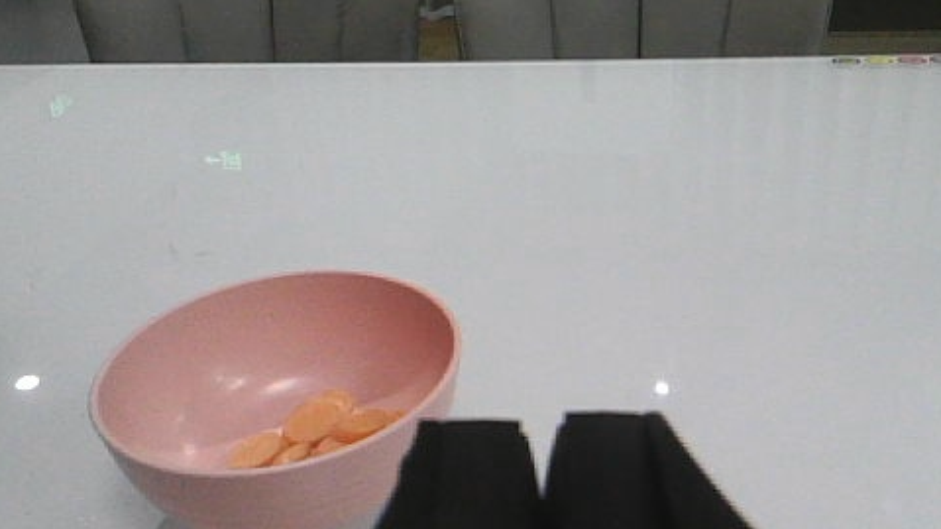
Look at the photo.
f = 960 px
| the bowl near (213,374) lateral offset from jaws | 134 mm left |
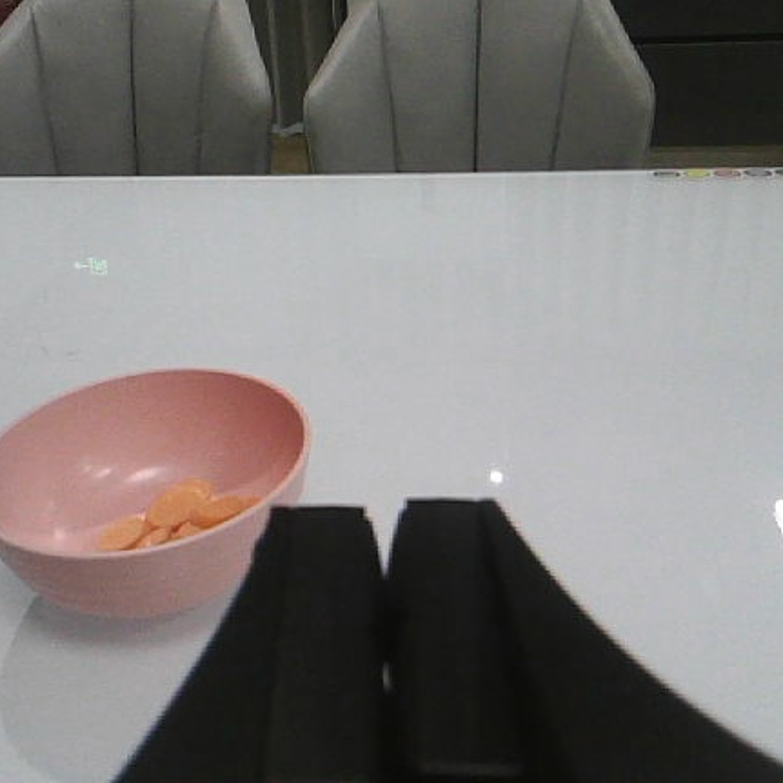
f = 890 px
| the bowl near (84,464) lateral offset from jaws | 133 mm left |
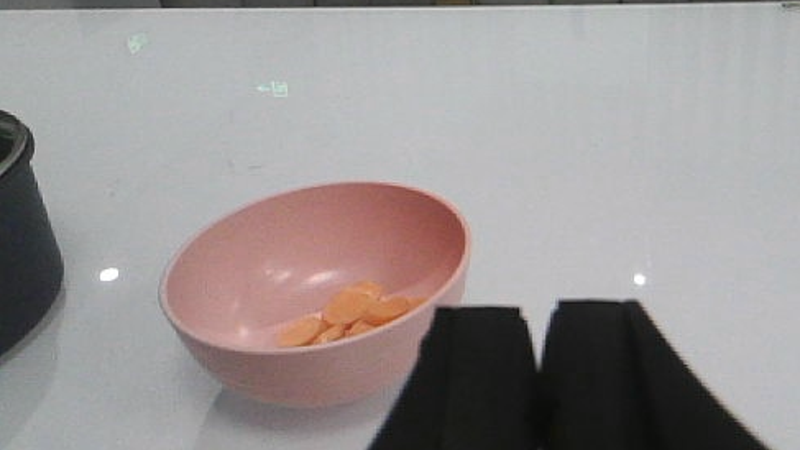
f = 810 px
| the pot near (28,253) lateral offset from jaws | 254 mm left |
